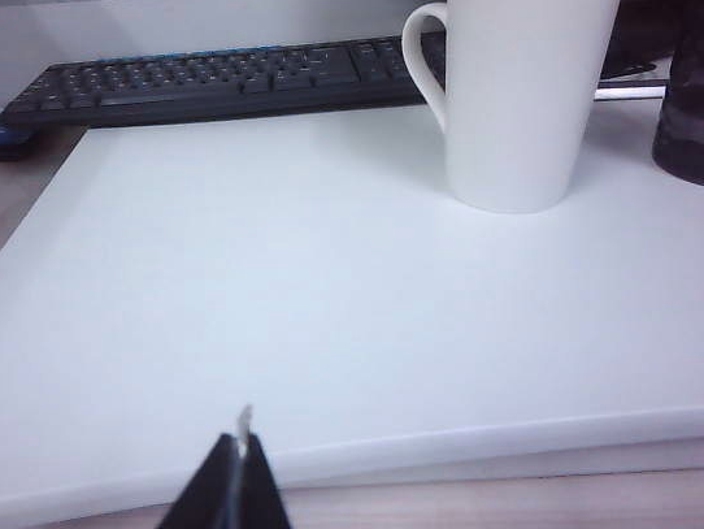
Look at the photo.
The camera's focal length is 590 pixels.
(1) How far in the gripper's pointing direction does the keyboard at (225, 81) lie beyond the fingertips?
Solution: 0.427 m
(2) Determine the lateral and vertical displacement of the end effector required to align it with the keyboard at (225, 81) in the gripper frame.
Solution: left by 0.058 m / down by 0.061 m
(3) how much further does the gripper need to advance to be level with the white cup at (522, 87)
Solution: 0.226 m
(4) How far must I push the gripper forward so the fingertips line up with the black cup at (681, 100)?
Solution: 0.274 m
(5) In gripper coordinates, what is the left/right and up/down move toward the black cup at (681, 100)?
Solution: right by 0.230 m / down by 0.028 m
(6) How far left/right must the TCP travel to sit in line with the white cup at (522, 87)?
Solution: right by 0.118 m
